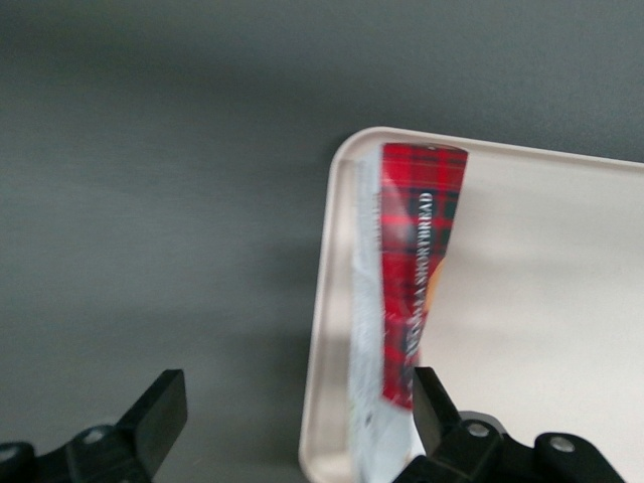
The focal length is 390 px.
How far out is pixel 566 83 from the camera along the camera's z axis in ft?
0.930

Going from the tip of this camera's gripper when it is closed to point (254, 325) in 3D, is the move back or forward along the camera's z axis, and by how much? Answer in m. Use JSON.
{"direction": "forward", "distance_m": 0.120}

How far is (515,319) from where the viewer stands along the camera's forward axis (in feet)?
0.985

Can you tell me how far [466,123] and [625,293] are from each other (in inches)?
7.36

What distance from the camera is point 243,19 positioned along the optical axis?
0.848 feet

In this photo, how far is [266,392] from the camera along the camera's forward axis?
29.1cm

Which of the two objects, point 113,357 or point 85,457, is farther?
point 113,357

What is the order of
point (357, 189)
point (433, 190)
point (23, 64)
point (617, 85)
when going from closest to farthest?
1. point (433, 190)
2. point (357, 189)
3. point (23, 64)
4. point (617, 85)

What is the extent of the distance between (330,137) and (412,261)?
0.476 ft

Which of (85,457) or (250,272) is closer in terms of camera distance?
(85,457)

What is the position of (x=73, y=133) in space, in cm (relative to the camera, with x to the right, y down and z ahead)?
(-16.6, -7.5, 25.7)

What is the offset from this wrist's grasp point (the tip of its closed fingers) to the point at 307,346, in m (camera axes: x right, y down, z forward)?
(-0.001, 0.022, 0.126)

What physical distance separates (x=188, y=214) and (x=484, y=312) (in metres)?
0.230

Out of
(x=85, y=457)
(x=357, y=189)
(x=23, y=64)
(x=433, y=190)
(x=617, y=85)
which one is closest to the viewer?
(x=85, y=457)

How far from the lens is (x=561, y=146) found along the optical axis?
11.36 inches

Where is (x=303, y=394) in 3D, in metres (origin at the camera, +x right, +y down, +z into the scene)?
(-0.016, 0.112, 0.294)

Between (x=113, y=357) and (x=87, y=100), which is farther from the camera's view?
(x=113, y=357)

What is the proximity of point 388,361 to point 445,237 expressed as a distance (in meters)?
0.059

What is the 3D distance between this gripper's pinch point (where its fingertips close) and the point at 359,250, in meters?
0.062

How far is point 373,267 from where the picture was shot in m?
0.169

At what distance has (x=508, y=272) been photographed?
295 mm

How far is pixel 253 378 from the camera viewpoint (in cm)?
28.9

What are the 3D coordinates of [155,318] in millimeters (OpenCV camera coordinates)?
(-120, 51, 276)

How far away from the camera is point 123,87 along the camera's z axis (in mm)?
256

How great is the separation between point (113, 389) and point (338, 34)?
0.297 m

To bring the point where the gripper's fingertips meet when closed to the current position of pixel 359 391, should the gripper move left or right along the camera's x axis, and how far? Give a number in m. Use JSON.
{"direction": "right", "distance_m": 0.029}

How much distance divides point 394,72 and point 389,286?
0.582 ft
